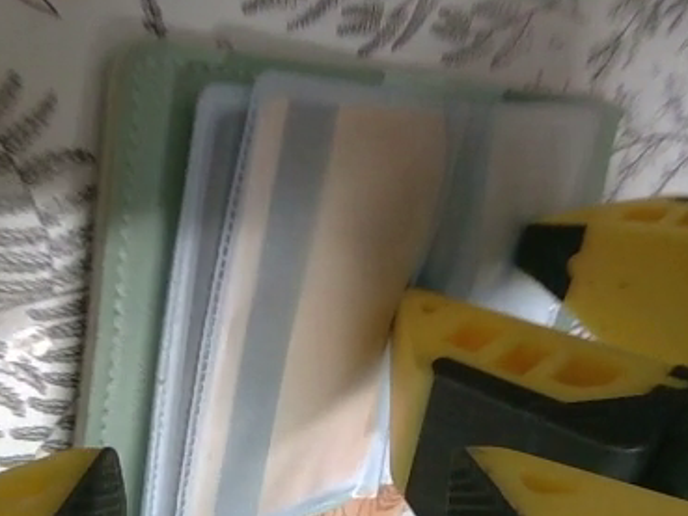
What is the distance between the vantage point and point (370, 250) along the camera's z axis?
0.488ft

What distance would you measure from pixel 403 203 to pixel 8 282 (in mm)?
79

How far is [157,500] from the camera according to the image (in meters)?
0.131

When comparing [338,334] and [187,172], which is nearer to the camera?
[187,172]

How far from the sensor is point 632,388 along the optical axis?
11.9cm

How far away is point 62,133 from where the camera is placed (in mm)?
102

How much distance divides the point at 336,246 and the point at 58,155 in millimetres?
57

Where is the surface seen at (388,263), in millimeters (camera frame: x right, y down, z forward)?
(9, 1, 155)

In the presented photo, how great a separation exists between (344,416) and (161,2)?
96mm

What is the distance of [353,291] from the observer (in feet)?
0.488

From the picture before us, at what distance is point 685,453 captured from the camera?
0.349 feet

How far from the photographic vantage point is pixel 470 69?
0.540 ft

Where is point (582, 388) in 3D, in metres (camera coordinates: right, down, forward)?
(0.041, 0.022, 0.130)

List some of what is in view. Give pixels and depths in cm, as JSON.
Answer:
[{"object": "tan credit card", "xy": [360, 235], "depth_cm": 14.5}]

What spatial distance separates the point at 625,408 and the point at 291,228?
0.061 meters

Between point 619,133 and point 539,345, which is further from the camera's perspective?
point 619,133

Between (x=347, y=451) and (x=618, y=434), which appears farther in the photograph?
(x=347, y=451)

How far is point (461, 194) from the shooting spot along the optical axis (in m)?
0.166
